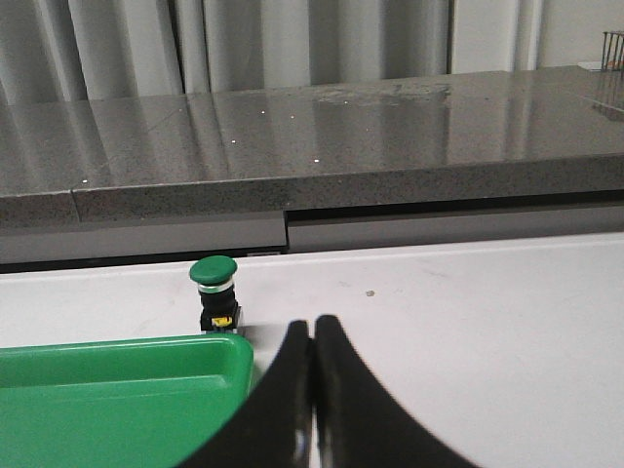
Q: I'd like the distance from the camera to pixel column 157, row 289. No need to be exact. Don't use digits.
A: fifty-two centimetres
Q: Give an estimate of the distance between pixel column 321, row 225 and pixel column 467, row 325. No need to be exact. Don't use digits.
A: twenty centimetres
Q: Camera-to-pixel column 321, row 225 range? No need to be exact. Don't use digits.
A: fifty-six centimetres
